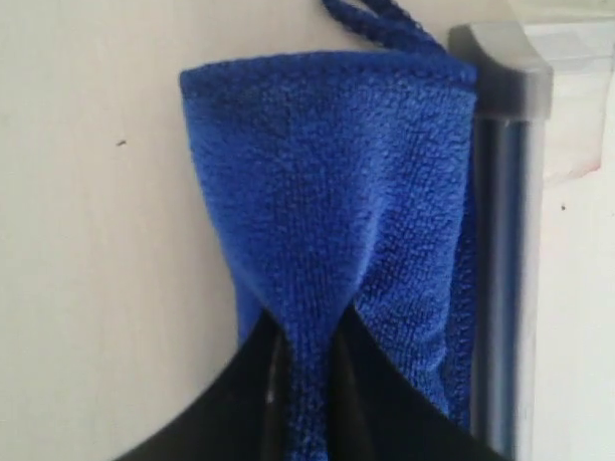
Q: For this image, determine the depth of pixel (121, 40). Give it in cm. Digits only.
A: 11.5
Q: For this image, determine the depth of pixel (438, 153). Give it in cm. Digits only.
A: 11.1
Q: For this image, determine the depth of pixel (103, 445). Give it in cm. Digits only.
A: 14.2
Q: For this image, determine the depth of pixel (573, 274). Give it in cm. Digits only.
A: 15.6
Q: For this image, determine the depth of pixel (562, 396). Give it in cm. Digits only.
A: 16.7
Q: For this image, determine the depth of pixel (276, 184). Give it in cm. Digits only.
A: 9.6
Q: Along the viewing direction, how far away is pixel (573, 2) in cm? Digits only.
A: 13.4
